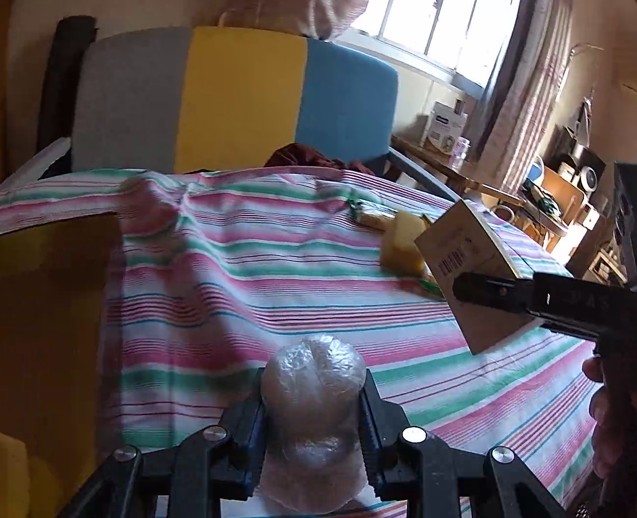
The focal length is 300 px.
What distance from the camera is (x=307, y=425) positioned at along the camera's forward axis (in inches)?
3.48

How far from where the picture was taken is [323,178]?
55.2 cm

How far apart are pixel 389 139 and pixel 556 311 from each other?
3.564ft

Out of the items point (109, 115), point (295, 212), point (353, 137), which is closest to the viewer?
point (295, 212)

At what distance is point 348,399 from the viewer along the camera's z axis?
0.309 feet

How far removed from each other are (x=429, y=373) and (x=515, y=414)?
10.7 centimetres

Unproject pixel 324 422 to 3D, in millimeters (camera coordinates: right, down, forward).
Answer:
(2, 54, 89)

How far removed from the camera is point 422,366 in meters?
0.248

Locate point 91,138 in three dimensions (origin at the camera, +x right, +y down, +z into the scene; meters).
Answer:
(-0.706, -0.410, 0.701)

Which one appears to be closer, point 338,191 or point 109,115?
point 338,191

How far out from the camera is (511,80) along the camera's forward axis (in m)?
1.224

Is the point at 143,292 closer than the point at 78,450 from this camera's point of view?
No

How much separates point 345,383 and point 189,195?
38.2cm

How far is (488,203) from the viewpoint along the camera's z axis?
3.822 feet

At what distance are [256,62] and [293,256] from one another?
0.799 meters

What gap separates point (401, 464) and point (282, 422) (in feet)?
0.139

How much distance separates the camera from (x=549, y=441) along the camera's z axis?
0.192m

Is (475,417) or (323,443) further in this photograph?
(475,417)

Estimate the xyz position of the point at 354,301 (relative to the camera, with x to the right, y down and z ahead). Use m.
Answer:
(0.036, 0.042, 0.301)

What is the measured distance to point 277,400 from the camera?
0.298 ft

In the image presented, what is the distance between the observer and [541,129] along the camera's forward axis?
1.325 meters

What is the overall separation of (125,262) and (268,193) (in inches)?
9.31

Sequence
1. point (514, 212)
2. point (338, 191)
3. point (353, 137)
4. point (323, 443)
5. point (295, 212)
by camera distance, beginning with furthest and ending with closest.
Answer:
1. point (514, 212)
2. point (353, 137)
3. point (338, 191)
4. point (295, 212)
5. point (323, 443)
